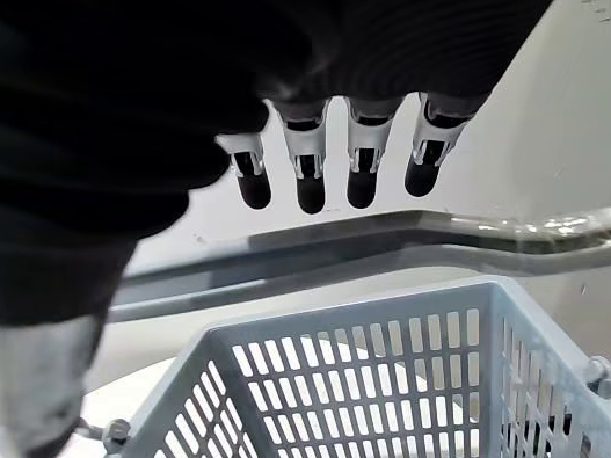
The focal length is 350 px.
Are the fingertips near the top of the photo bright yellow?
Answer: No, they are black.
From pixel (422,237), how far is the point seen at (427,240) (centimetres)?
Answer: approx 0.2 cm
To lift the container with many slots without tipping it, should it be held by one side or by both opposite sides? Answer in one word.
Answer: Both
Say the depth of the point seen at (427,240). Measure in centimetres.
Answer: Its depth is about 12.1 cm.
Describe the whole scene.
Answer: A dark robotic hand with black fingertips and light grey finger segments reaches in from the top and left of the view. Below it is an open grey plastic basket with slotted walls, which looks empty in the part that can be seen. Behind the basket, a grey band with a shiny section at the right runs across a pale background.
